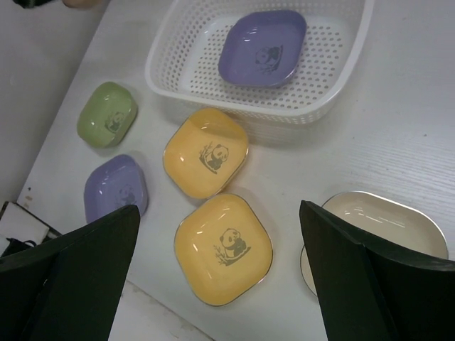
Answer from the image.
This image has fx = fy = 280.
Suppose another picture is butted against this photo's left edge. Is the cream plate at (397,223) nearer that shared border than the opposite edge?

No

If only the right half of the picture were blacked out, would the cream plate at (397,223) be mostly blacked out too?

Yes

